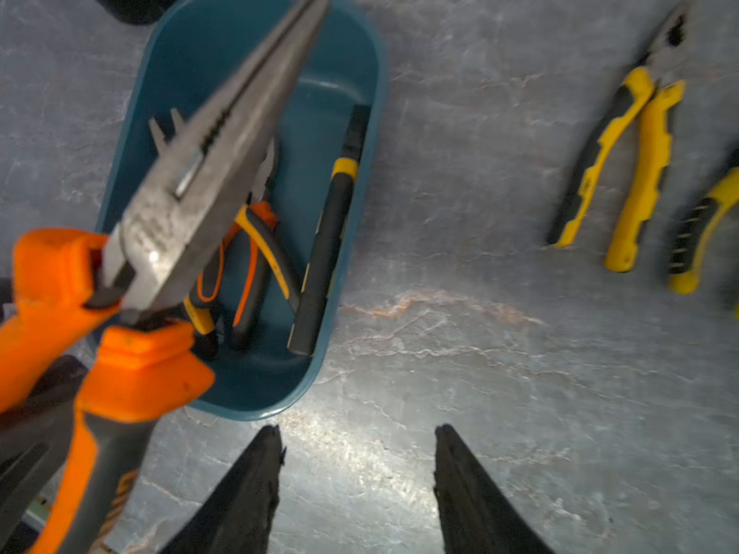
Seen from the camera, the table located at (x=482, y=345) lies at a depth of 23.1cm.
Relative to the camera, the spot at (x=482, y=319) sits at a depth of 23.2cm.
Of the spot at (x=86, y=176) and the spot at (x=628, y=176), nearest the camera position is the spot at (x=628, y=176).
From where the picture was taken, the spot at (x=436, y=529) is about 22.7cm away.
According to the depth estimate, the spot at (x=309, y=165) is 24.5cm from the camera.
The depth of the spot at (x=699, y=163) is 22.6cm.
